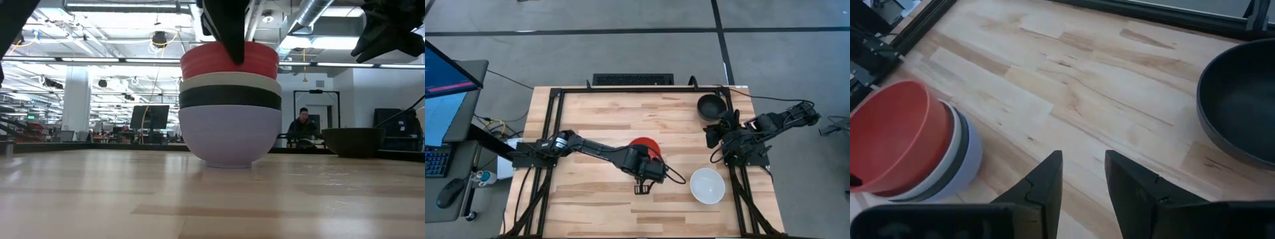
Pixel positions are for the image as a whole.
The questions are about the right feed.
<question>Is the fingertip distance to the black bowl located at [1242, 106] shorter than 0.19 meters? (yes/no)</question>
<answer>No.</answer>
